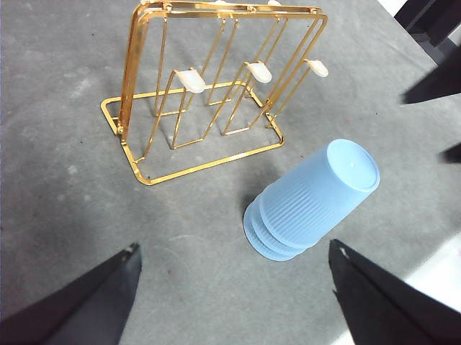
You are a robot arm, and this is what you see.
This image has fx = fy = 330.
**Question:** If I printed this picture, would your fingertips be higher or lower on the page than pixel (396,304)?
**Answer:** In the picture, the fingertips appear higher than pixel (396,304).

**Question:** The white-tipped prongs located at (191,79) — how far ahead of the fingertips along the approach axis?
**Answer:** 17.7 cm or so.

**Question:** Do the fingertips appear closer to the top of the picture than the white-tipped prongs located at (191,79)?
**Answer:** No.

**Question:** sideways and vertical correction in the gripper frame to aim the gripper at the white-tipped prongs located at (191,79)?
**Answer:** Shift 3.8 cm to the left and 4.9 cm up.

